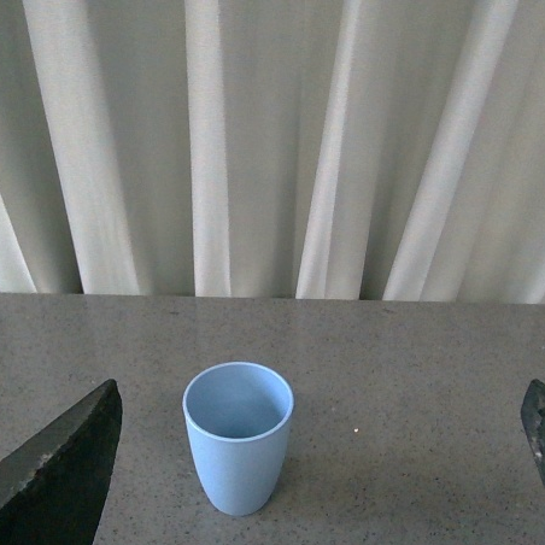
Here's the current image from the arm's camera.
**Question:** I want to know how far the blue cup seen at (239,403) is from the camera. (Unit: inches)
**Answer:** 15.5

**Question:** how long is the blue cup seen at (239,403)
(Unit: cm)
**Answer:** 11.6

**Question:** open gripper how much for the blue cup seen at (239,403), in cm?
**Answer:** 7.1

